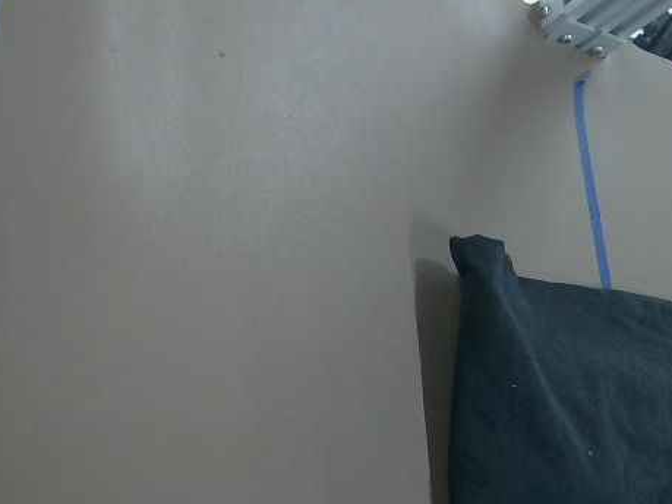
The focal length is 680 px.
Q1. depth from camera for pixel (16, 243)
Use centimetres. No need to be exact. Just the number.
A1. 29

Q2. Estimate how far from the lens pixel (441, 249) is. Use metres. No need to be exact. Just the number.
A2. 0.41

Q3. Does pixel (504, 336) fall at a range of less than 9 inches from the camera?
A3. No.

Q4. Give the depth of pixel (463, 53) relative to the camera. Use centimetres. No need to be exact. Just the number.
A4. 48

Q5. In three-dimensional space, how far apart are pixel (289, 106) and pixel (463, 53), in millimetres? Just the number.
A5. 152

